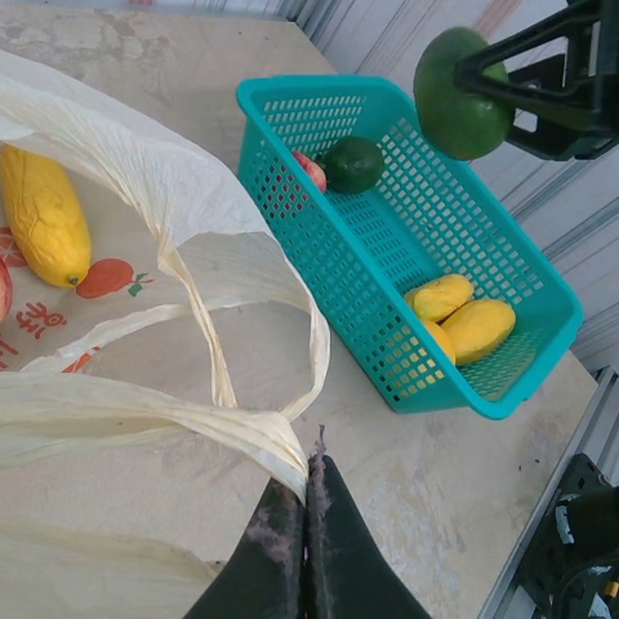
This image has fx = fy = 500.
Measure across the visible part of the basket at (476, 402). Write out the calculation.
Real size ≈ 35.1 cm
Edge pixels: (257, 79), (525, 400)
Apparent size = sqrt((525 - 257)^2 + (400 - 79)^2) = 418 px
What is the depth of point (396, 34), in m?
0.752
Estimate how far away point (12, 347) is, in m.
0.322
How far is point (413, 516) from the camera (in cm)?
41.2
